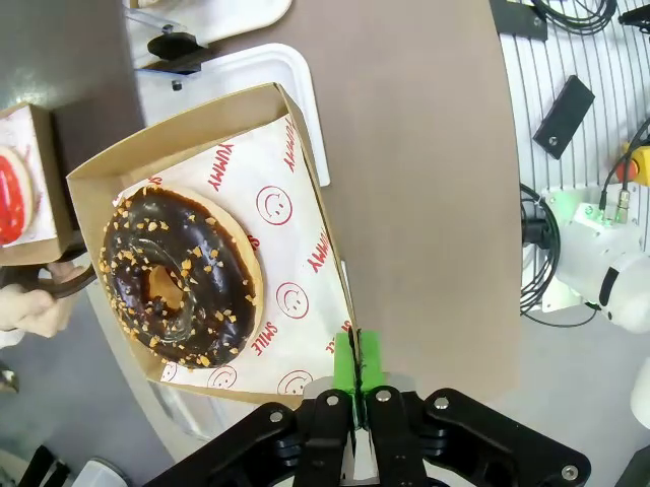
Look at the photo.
Q1. camera to point (635, 215) distance pls
A1. Looks like 52.6 cm.

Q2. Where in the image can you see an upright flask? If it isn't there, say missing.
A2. missing

Q3. Locate a chocolate donut and estimate the distance from the camera (centimeters). If it isn't there, say missing.
A3. (181, 277), 14.4 cm

Q4. Is the gap between the camera and point (425, 126) smaller than 30 cm?
A4. No.

